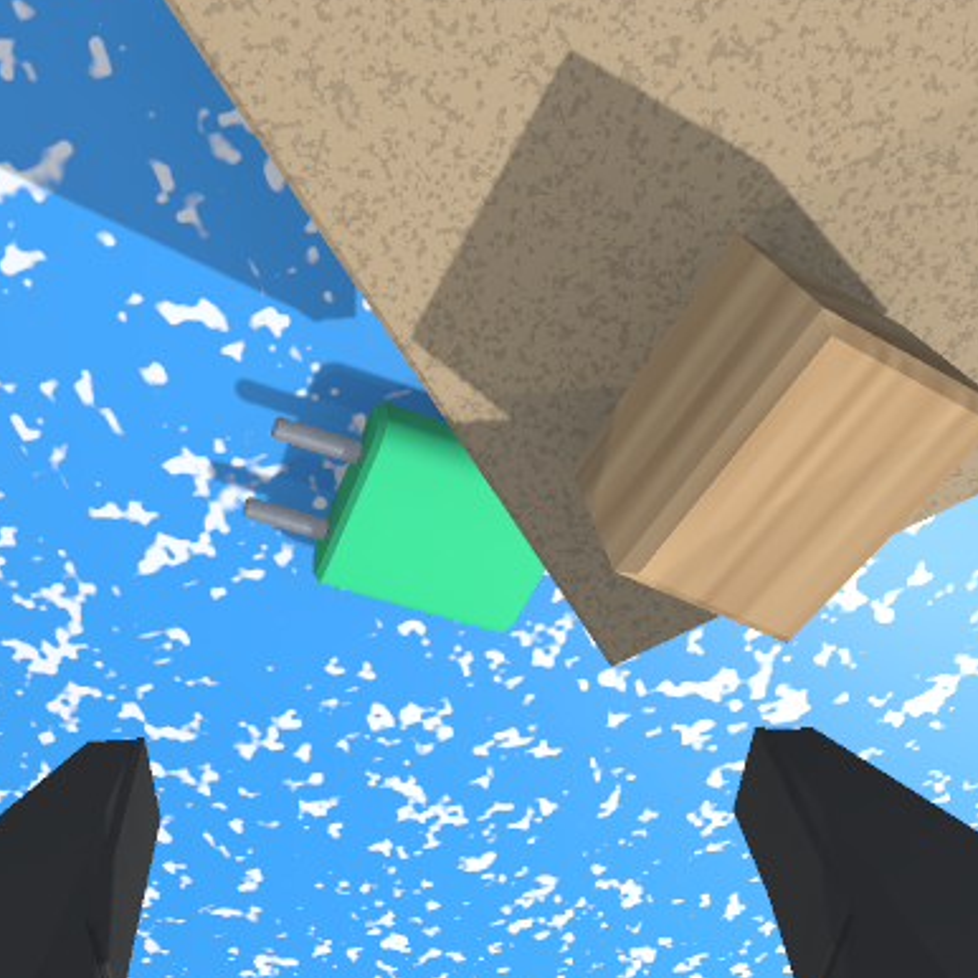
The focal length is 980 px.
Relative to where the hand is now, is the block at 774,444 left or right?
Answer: right
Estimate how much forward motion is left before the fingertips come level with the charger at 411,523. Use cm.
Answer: 6.0 centimeters
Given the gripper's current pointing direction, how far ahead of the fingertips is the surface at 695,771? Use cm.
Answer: 8.1 centimeters
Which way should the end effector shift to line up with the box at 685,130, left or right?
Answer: right
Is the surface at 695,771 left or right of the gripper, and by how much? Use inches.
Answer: right by 3.0 inches
